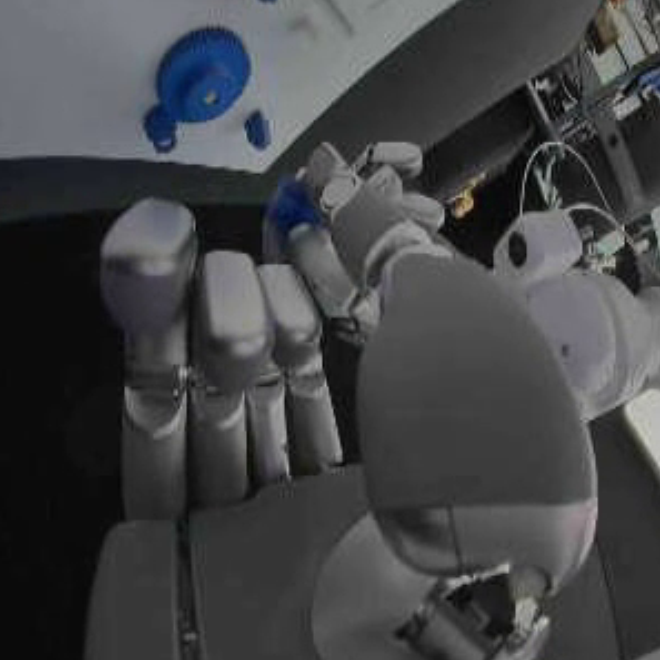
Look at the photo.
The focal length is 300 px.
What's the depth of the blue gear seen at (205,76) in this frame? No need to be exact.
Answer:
Maybe 14 cm.
